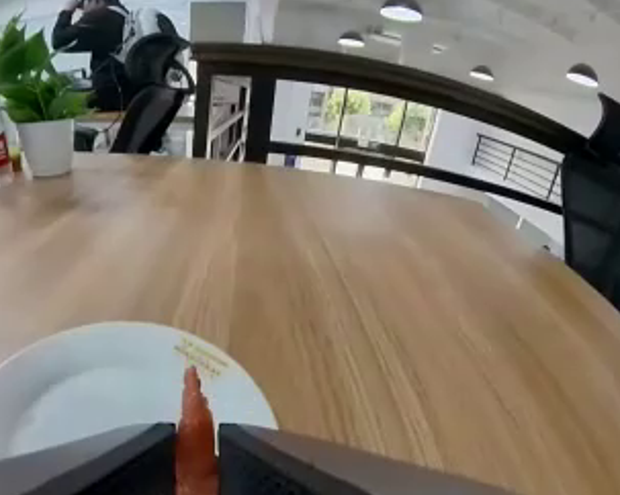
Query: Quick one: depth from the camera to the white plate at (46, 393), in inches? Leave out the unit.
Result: 4.2
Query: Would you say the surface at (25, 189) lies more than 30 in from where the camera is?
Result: no
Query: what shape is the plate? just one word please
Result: round
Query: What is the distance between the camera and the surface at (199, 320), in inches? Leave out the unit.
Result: 7.8
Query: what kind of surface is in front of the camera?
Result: it's a light brown wood-grain tabletop.
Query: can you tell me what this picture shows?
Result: a gripper holds an orange, carrot-like object near a white plate on a wooden table, with a potted plant and a person in the background.
